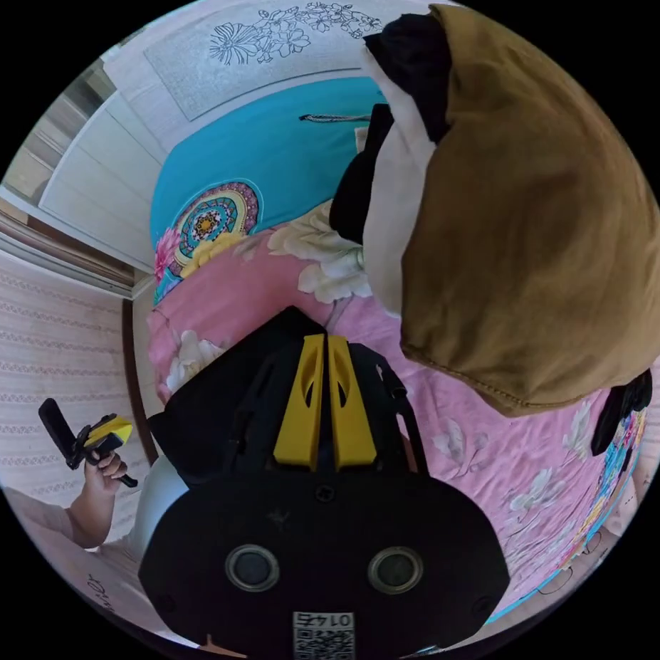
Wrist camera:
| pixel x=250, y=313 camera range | 219 millimeters. |
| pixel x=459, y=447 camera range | 179 millimeters. |
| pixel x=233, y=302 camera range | 226 millimeters. |
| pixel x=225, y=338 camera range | 218 millimeters. |
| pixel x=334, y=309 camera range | 211 millimeters. |
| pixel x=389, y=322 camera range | 207 millimeters. |
